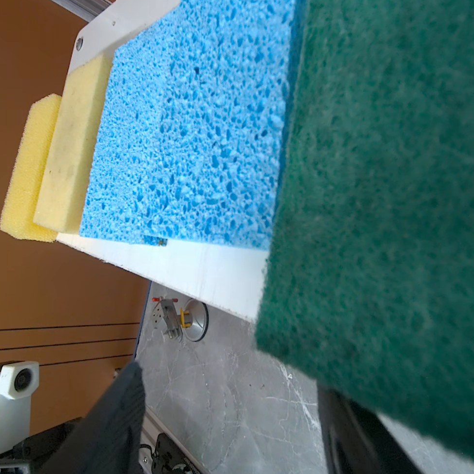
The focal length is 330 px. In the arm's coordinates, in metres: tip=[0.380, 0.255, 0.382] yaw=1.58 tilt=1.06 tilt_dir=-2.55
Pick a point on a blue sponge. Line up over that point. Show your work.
Blue sponge: at (203, 76)
Where the gripper would land: (226, 377)
Offset right in the picture ≈ -0.014 m
Offset up in the picture ≈ 0.106 m
Picture right, in the arm's axes = (cos(yaw), sin(yaw)) = (cos(1.58), sin(1.58)) = (-0.009, 1.000)
Picture up, in the arm's axes = (-sin(yaw), cos(yaw)) = (-1.000, -0.009)
Move = offset right * picture right + offset up * picture up = -0.014 * (-0.009, 1.000) + 0.106 * (-1.000, -0.009) = (-0.106, -0.015) m
Goal = tip + move = (0.380, 0.255) + (-0.106, -0.015) = (0.274, 0.240) m
Distance to move = sqrt((-0.106)^2 + (-0.015)^2) = 0.107 m
Lined up to begin with (within 0.02 m)? 0.107 >= 0.02, so no
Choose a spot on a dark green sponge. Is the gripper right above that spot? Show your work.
Dark green sponge: at (457, 287)
Where the gripper would land: (226, 377)
Offset right in the picture ≈ 0.061 m
Offset up in the picture ≈ 0.020 m
Picture right, in the arm's axes = (cos(yaw), sin(yaw)) = (cos(1.58), sin(1.58)) = (-0.009, 1.000)
Picture up, in the arm's axes = (-sin(yaw), cos(yaw)) = (-1.000, -0.009)
Move = offset right * picture right + offset up * picture up = 0.061 * (-0.009, 1.000) + 0.020 * (-1.000, -0.009) = (-0.021, 0.061) m
Goal = tip + move = (0.380, 0.255) + (-0.021, 0.061) = (0.359, 0.316) m
Distance to move = sqrt((-0.021)^2 + 0.061^2) = 0.065 m
Lined up (within 0.02 m)? 0.065 >= 0.02, so no
